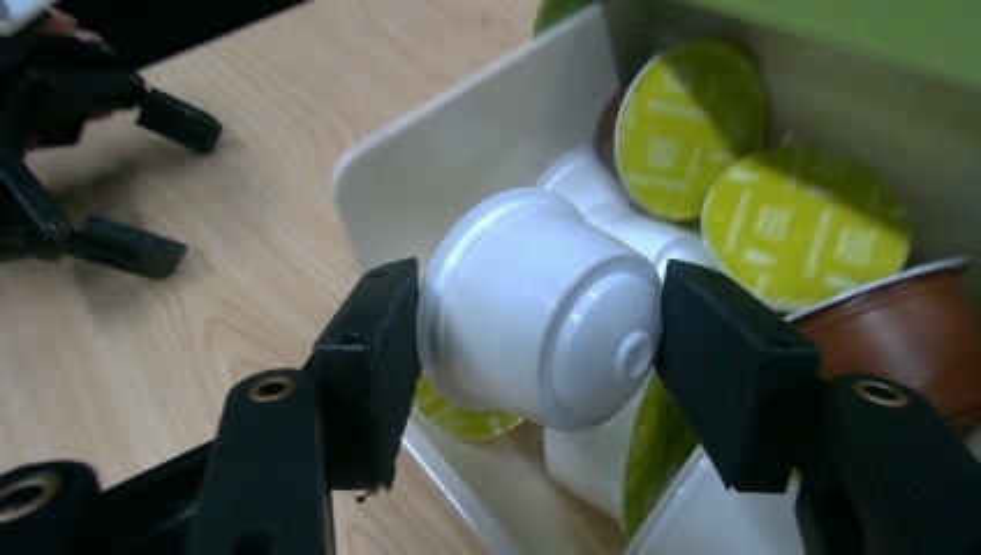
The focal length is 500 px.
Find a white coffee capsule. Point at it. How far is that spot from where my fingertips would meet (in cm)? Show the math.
Where the fingertips would meet: pixel (529, 306), depth ≈ 11.2 cm
White coffee capsule: pixel (537, 306), depth ≈ 8.4 cm
Ahead = object depth - fingertip depth = 8.4 - 11.2 = -2.8 cm
Right of the fingertips ≈ -0.1 cm
Down from the fingertips ≈ -0.2 cm
Distance = sqrt(ahead^2 + right^2 + down^2) = sqrt((-2.8)^2 + (-0.1)^2 + (-0.2)^2) = 2.8 cm
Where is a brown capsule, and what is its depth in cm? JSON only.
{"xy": [891, 329], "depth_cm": 10.3}
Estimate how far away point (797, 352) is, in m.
0.067
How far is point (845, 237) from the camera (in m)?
0.141
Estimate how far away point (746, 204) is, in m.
0.151
